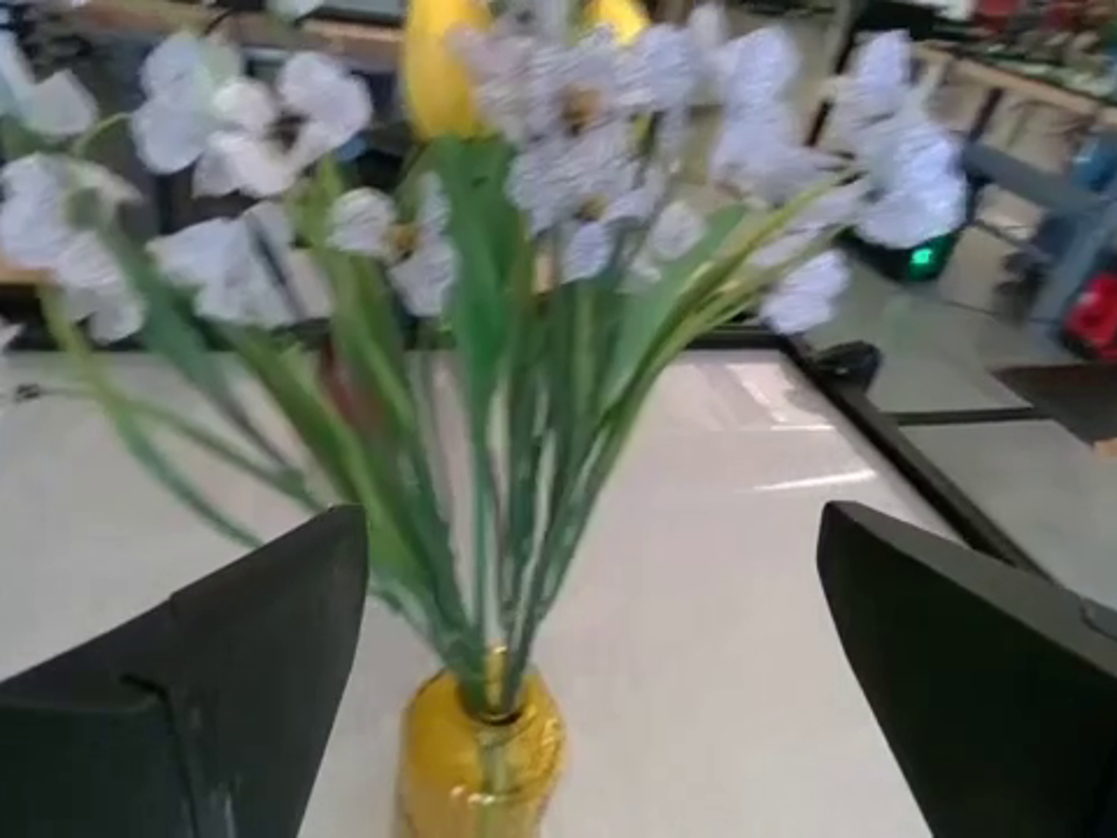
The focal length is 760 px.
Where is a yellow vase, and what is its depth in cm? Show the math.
Location: (480, 762)
Edge pixels: (399, 754), (561, 754)
Size in the image = 561 - 399 = 162 px
Physical size ≈ 6.0 cm
Distance = focal length * physical size / size in the image = 760 * 6.0 / 162 = 28.1 cm
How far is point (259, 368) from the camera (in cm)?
19.2
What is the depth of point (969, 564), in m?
0.083
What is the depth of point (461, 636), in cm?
23.6
